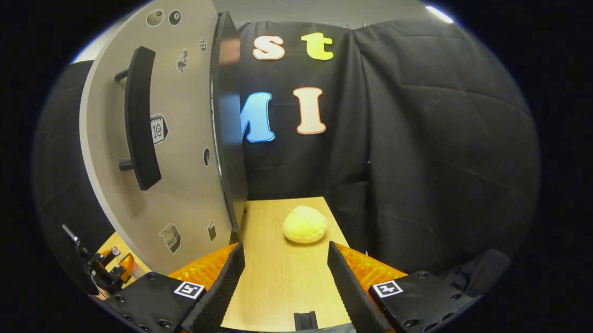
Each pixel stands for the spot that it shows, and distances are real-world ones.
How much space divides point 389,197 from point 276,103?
0.331 m

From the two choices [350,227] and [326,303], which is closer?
[326,303]

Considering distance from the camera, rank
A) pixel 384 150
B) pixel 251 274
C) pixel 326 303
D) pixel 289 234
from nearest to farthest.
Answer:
1. pixel 326 303
2. pixel 251 274
3. pixel 289 234
4. pixel 384 150

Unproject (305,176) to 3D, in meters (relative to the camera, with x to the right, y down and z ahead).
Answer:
(0.021, 0.026, 0.396)

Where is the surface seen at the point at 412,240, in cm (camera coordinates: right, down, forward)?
(26.1, 17.8, 28.0)

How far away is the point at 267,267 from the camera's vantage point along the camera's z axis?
204 mm

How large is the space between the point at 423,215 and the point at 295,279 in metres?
0.278

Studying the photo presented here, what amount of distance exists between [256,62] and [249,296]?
18.48 inches

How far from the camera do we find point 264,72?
0.310 m

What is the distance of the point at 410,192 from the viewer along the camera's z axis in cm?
28.7

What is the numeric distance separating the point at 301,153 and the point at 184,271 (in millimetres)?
338

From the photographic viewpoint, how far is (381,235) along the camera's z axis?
34.3 centimetres

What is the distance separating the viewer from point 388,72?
0.271 meters

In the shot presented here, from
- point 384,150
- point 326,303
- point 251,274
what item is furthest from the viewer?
point 384,150

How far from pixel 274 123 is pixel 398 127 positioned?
0.837 feet

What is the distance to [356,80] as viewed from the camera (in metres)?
0.335

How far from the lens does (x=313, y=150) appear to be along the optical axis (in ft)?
1.251

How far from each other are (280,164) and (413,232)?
1.139ft

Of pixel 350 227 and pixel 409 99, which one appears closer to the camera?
pixel 409 99

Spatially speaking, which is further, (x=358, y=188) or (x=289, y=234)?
(x=358, y=188)

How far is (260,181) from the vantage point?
15.04 inches

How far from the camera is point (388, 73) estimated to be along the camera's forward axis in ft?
0.891

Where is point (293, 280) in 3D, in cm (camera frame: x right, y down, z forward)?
(-0.1, 17.2, 18.1)
